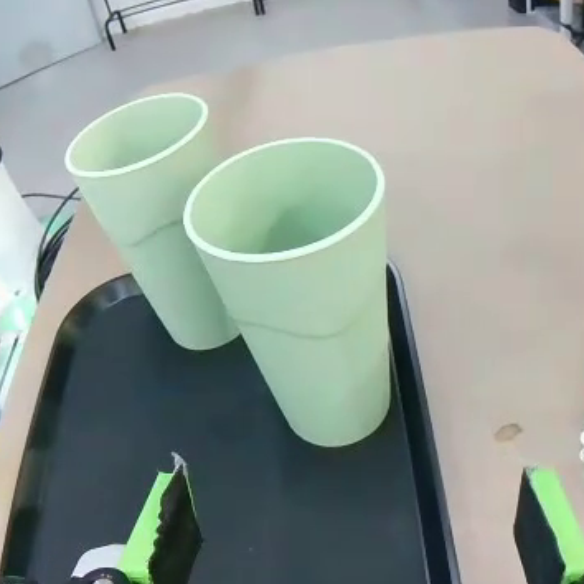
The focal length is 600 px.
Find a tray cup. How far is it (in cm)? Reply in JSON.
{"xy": [284, 221], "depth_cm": 30.4}
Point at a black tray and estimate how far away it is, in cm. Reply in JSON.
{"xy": [325, 576], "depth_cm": 28.8}
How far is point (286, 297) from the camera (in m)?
0.235
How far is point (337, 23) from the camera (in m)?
3.058
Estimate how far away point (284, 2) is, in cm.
346.9
